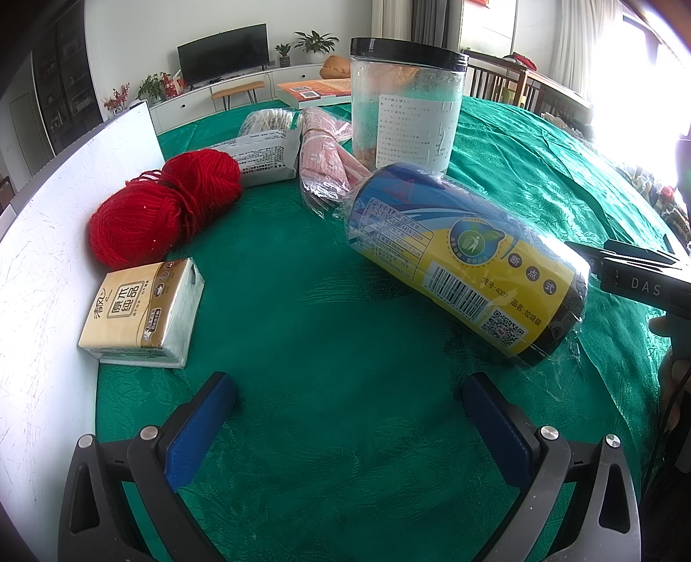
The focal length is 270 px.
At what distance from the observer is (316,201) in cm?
16.8

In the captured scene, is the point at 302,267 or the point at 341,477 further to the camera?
the point at 302,267

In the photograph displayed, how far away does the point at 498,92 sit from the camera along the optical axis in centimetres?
153.3

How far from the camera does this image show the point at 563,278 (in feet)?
0.250

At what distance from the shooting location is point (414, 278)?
0.374 feet

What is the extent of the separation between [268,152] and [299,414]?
20.4cm

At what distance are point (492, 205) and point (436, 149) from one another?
0.306 ft

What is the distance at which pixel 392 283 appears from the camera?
0.474 feet

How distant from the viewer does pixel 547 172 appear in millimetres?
261

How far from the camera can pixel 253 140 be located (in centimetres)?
22.2

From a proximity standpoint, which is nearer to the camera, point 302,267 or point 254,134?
point 302,267

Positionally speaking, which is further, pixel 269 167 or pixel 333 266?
pixel 269 167

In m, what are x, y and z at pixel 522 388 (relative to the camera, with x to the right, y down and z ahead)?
(0.087, 0.051, 0.103)

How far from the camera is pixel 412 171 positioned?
4.59 inches

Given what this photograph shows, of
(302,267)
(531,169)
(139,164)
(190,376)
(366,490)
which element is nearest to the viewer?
(366,490)

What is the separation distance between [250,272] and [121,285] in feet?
0.266

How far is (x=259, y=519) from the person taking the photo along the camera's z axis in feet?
0.229

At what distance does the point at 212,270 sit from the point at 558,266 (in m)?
0.178

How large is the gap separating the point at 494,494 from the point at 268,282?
15.6 cm

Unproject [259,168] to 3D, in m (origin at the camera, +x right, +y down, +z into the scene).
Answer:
(-0.069, -0.092, 0.198)

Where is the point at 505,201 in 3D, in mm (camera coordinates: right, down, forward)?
(144, -74, 205)

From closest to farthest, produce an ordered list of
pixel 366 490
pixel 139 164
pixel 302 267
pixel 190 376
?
pixel 366 490
pixel 190 376
pixel 302 267
pixel 139 164

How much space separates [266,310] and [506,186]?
0.247 meters
